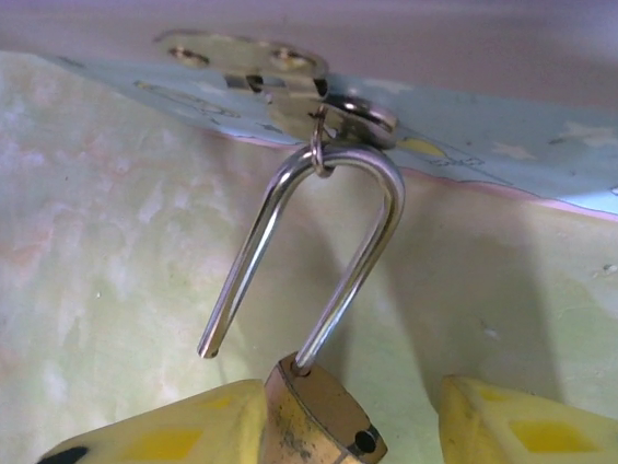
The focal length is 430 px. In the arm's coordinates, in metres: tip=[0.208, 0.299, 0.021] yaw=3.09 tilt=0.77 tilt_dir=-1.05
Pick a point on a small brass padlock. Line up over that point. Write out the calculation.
Small brass padlock: pixel (313, 427)
Going straight down, the gripper lands at: (359, 395)
Offset right in the image ≈ -0.007 m
Offset up in the image ≈ -0.005 m
Image right, in the arm's axes = (cos(yaw), sin(yaw)) = (cos(3.09), sin(3.09)) = (-0.999, 0.052)
Image up, in the arm's axes = (-sin(yaw), cos(yaw)) = (-0.052, -0.999)
Move = offset right · image right + offset up · image up = -0.007 · (-0.999, 0.052) + (-0.005) · (-0.052, -0.999) = (0.007, 0.005) m
New position = tip + move = (0.208, 0.299) + (0.007, 0.005) = (0.215, 0.304) m
Length of the move = √(0.007² + 0.005²) = 0.009 m
Lined up to begin with (within 0.02 m)? 0.009 < 0.02, so yes
